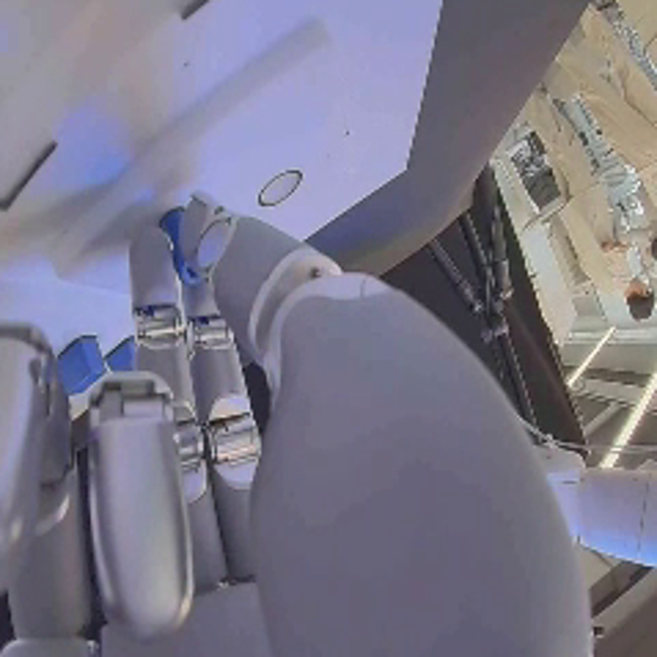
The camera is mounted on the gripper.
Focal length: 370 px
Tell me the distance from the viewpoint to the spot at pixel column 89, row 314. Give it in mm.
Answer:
146 millimetres
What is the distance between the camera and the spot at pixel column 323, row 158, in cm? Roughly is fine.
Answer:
17 centimetres
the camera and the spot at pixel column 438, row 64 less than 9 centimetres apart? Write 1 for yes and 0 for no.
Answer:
0
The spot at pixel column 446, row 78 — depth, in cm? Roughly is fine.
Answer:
17 centimetres
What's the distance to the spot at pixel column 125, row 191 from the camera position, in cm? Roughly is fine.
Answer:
10 centimetres
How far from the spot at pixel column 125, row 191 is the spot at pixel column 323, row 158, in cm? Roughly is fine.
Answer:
9 centimetres
